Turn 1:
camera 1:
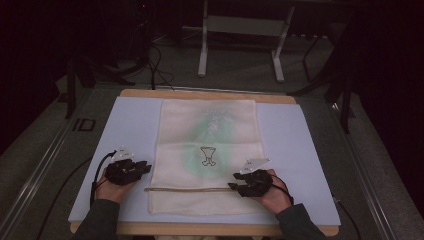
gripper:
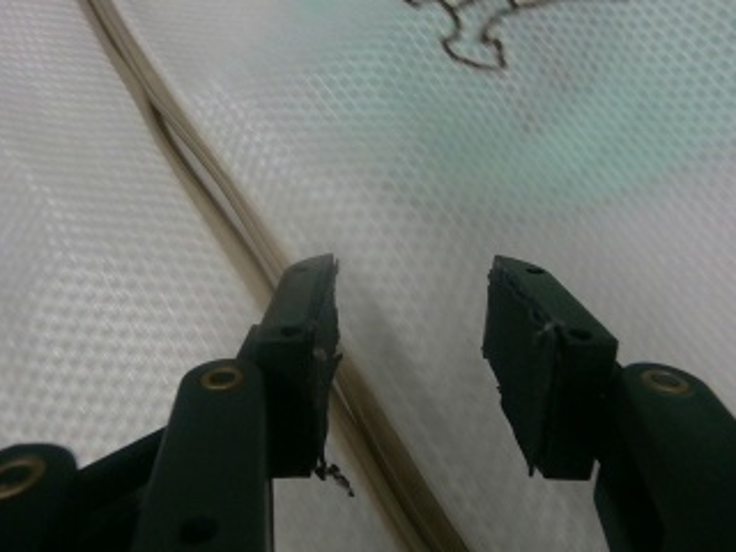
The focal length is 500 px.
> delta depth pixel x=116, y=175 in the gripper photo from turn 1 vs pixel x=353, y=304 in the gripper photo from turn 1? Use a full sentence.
Relative to the camera, pixel x=116, y=175 in the gripper photo from turn 1 is deeper than pixel x=353, y=304 in the gripper photo from turn 1 by 0.021 m.
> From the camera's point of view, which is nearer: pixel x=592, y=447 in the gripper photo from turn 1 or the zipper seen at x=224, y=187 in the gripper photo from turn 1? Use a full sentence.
Between pixel x=592, y=447 in the gripper photo from turn 1 and the zipper seen at x=224, y=187 in the gripper photo from turn 1, the one more in the foreground is pixel x=592, y=447 in the gripper photo from turn 1.
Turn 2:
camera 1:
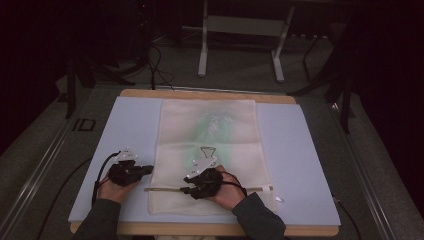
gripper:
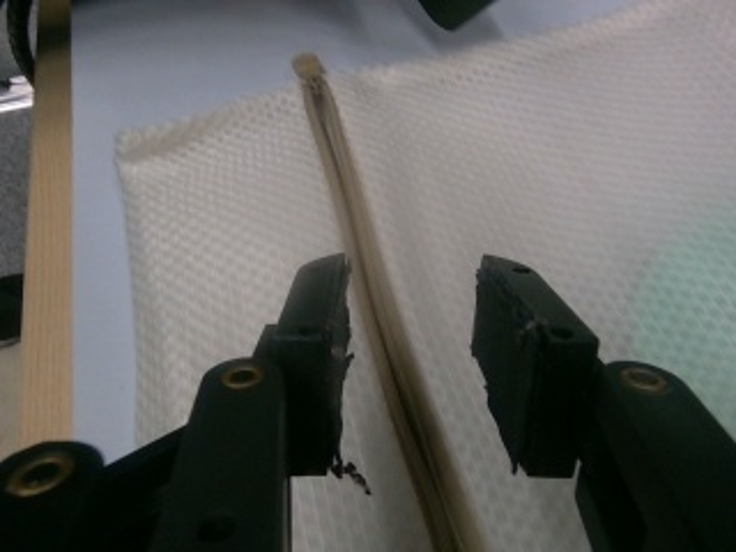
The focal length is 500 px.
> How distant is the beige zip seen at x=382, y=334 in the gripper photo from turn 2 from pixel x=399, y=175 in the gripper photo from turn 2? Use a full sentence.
Measured in 3D, the distance from pixel x=399, y=175 in the gripper photo from turn 2 to the beige zip seen at x=382, y=334 in the gripper photo from turn 2 is 0.058 m.
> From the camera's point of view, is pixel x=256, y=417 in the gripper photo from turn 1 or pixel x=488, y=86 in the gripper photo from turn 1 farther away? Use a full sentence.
Checking pixel x=488, y=86 in the gripper photo from turn 1 against pixel x=256, y=417 in the gripper photo from turn 1, the farther from the camera turns out to be pixel x=488, y=86 in the gripper photo from turn 1.
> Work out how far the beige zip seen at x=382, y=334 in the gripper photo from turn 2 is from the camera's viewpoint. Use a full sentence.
In camera coordinates, the beige zip seen at x=382, y=334 in the gripper photo from turn 2 has a depth of 0.142 m.
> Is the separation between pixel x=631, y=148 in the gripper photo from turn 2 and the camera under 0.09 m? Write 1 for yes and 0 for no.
0
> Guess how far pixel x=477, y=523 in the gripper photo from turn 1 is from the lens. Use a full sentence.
Pixel x=477, y=523 in the gripper photo from turn 1 lies at roughly 0.119 m from the camera.
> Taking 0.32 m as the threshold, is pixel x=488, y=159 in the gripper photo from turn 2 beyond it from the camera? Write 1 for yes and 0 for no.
0
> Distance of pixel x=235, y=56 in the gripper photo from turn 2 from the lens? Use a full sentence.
Pixel x=235, y=56 in the gripper photo from turn 2 sits 0.208 m from the camera.
